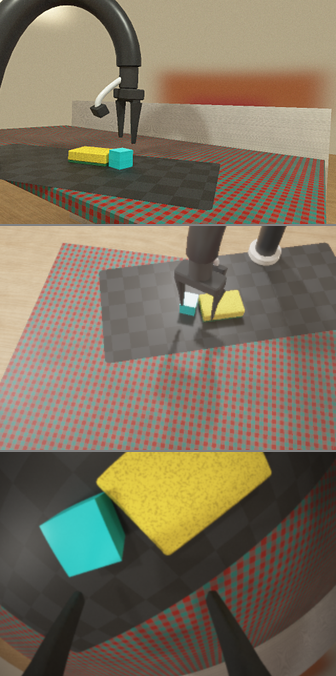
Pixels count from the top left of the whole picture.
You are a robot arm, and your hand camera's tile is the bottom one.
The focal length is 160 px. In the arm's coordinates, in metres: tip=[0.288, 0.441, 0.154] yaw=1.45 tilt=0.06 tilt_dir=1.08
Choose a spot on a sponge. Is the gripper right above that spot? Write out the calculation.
Sponge: at (187, 473)
Spot straight below the gripper: (141, 553)
Offset right in the image ~ 0.026 m
Offset up in the image ~ 0.069 m
Image right, in the arm's axes = (cos(yaw), sin(yaw)) = (cos(1.45), sin(1.45)) = (0.121, 0.993)
Image up, in the arm's axes = (-sin(yaw), cos(yaw)) = (-0.993, 0.121)
Move = offset right * image right + offset up * image up = 0.026 * (0.121, 0.993) + 0.069 * (-0.993, 0.121) = (-0.065, 0.034) m
Target = tip + move = (0.288, 0.441) + (-0.065, 0.034) = (0.223, 0.475) m
Distance to move = sqrt((-0.065)**2 + 0.034**2) = 0.073 m
Lined up (within 0.02 m)? 0.073 >= 0.02, so no
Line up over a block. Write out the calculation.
Block: at (86, 536)
Spot straight below the gripper: (141, 553)
Offset right in the image ~ -0.032 m
Offset up in the image ~ 0.035 m
Image right, in the arm's axes = (cos(yaw), sin(yaw)) = (cos(1.45), sin(1.45)) = (0.121, 0.993)
Image up, in the arm's axes = (-sin(yaw), cos(yaw)) = (-0.993, 0.121)
Move = offset right * image right + offset up * image up = -0.032 * (0.121, 0.993) + 0.035 * (-0.993, 0.121) = (-0.039, -0.028) m
Target = tip + move = (0.288, 0.441) + (-0.039, -0.028) = (0.249, 0.413) m
Distance to move = sqrt((-0.039)**2 + (-0.028)**2) = 0.048 m
Already lined up (within 0.02 m)? 0.048 >= 0.02, so no
